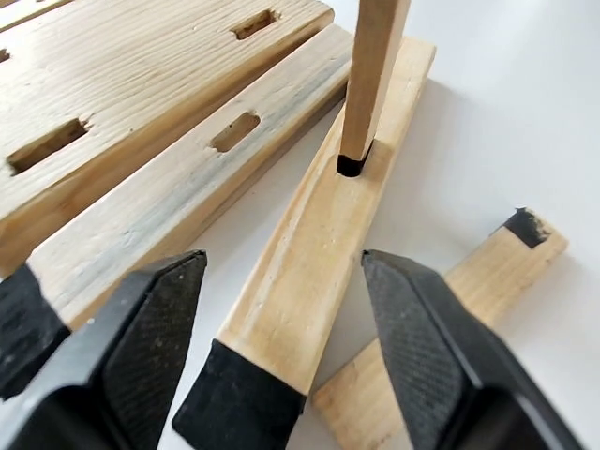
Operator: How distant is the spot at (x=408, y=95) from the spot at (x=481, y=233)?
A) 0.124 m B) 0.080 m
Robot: B
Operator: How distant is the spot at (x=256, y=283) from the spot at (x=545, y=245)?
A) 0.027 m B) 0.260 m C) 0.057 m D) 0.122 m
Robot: D
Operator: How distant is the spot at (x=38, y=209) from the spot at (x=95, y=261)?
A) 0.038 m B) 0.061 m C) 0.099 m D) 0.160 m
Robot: A
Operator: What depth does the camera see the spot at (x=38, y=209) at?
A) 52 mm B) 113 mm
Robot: B
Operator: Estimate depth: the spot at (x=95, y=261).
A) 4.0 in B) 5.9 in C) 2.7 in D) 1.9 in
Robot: A
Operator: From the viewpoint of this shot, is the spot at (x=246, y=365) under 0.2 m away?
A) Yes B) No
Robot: A
